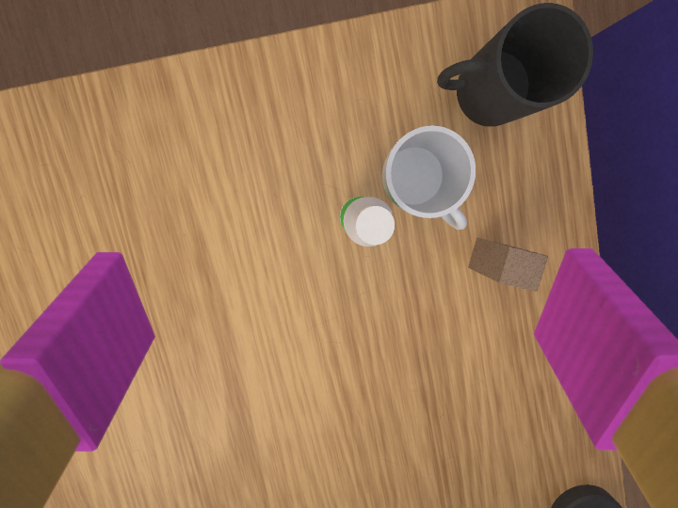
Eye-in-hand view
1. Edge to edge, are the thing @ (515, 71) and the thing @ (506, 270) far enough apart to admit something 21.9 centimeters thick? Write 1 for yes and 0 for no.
0
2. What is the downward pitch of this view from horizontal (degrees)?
81 deg
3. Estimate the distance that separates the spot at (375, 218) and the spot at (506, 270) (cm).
15.1 centimeters
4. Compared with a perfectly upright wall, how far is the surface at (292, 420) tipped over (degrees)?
90 deg
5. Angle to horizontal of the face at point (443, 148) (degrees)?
84 deg
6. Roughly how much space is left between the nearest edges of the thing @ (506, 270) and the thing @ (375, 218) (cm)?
11.4 centimeters
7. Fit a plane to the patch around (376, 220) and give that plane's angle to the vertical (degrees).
90 deg
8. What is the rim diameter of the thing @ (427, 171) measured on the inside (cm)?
7.4 centimeters
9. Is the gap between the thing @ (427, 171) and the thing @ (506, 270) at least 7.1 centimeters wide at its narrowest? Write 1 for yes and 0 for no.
0
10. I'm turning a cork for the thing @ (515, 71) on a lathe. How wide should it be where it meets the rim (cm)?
7.3 centimeters
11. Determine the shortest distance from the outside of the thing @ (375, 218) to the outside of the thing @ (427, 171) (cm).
1.0 centimeters
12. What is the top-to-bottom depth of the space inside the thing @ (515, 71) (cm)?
9.3 centimeters
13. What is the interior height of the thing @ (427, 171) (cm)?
6.6 centimeters
